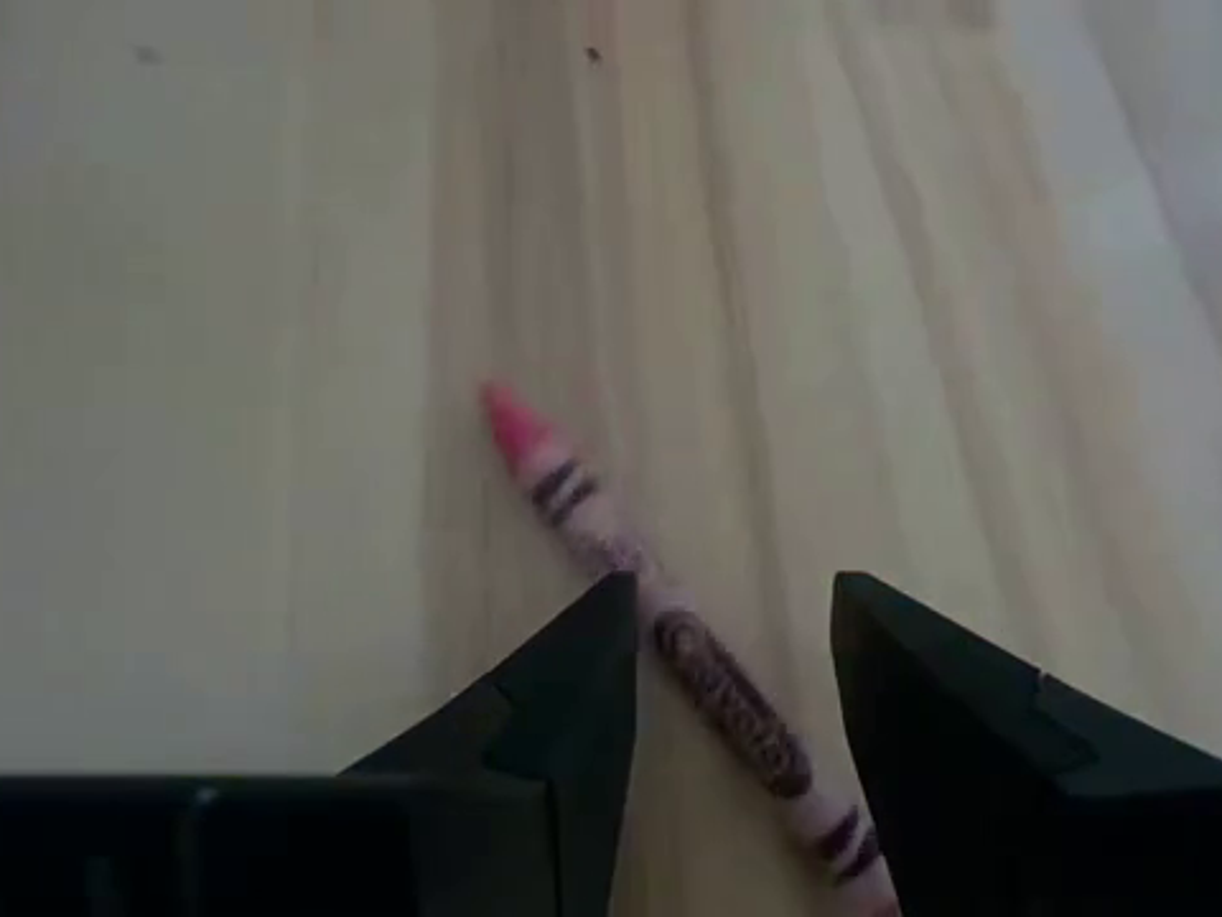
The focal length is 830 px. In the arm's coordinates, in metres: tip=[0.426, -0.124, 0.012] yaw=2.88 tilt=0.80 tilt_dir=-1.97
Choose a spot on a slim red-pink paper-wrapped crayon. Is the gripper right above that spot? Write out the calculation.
Slim red-pink paper-wrapped crayon: at (660, 625)
Spot straight below the gripper: (723, 625)
Error right in the picture ≈ -0.009 m
Error up in the picture ≈ 0.000 m
Picture right, in the arm's axes = (cos(yaw), sin(yaw)) = (cos(2.88), sin(2.88)) = (-0.966, 0.259)
Picture up, in the arm's axes = (-sin(yaw), cos(yaw)) = (-0.259, -0.966)
Move = error right × picture right + error up × picture up = -0.009 × (-0.966, 0.259) + 0.000 × (-0.259, -0.966) = (0.009, -0.002) m
Target = tip + move = (0.426, -0.124) + (0.009, -0.002) = (0.435, -0.126) m
Distance to move = √(0.009² + (-0.002)²) = 0.009 m
Lined up (within 0.02 m)? 0.009 < 0.02, so yes
